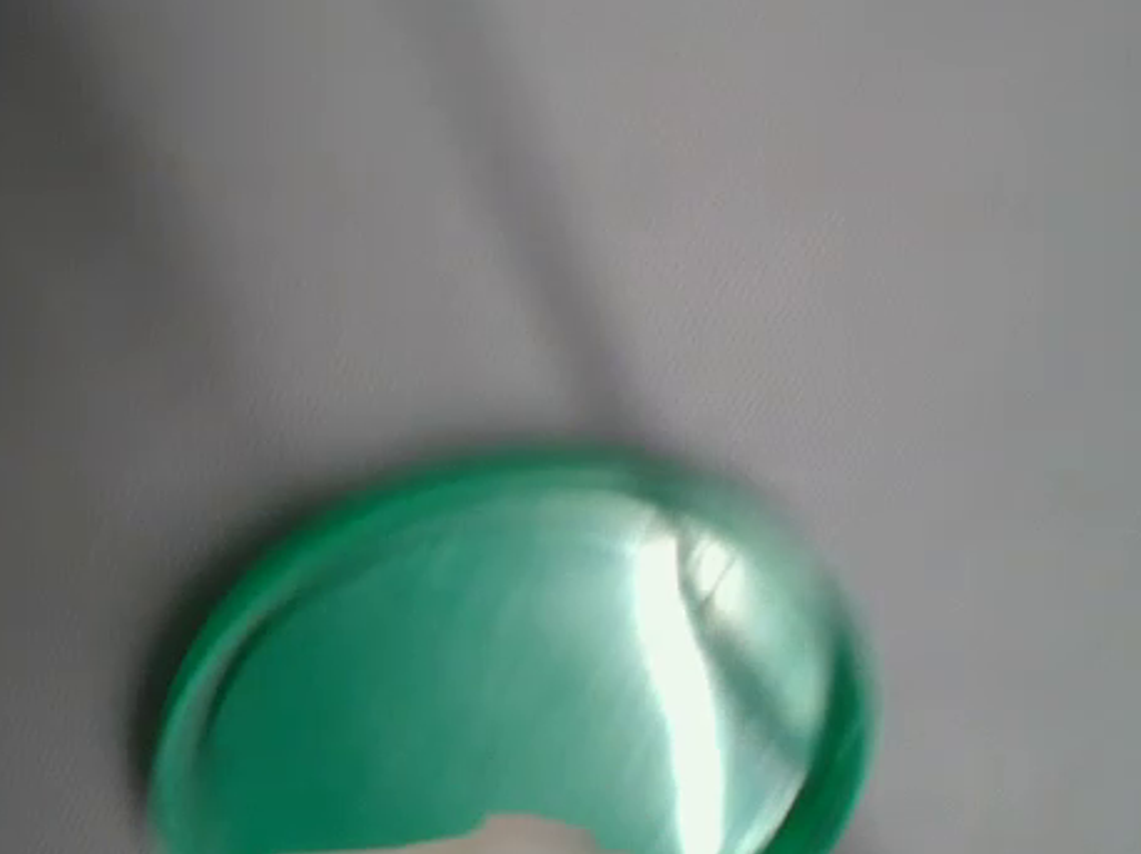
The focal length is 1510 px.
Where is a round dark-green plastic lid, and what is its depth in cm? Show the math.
Pixel: (591, 641)
Opposite edges: (168, 704), (868, 708)
Apparent size = sqrt((868 - 168)^2 + (708 - 704)^2) = 700 px
True size: about 8.9 cm
Distance = focal length * true size / apparent size = 1510 * 8.9 / 700 = 19.2 cm
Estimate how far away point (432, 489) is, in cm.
17.2
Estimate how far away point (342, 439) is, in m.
0.172
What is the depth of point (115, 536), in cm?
17.3
